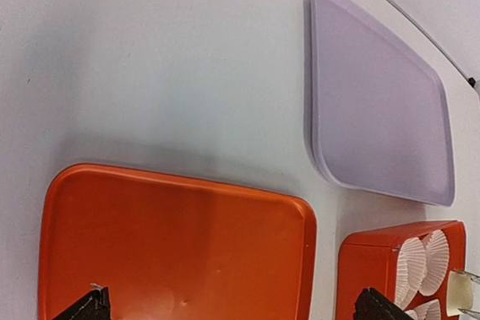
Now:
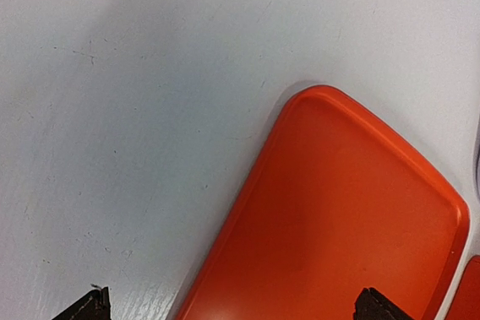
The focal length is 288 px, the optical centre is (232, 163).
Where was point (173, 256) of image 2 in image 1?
out of view
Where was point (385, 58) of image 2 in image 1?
[147, 98]
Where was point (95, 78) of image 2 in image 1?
out of view
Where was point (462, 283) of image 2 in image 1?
[340, 265]
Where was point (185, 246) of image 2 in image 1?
out of view
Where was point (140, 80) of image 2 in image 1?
out of view
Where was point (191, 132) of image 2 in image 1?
out of view
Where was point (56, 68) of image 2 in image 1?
out of view
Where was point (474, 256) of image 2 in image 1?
[348, 236]
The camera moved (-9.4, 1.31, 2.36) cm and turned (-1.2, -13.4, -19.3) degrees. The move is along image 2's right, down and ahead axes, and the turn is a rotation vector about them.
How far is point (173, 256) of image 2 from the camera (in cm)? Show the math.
Match in image 1: out of view, so can't triangulate
Depth ≈ 12.5 cm
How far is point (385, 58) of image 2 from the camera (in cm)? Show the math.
Match in image 1: (147, 98)
Lens distortion: too large to triangulate
Depth ≈ 15.7 cm
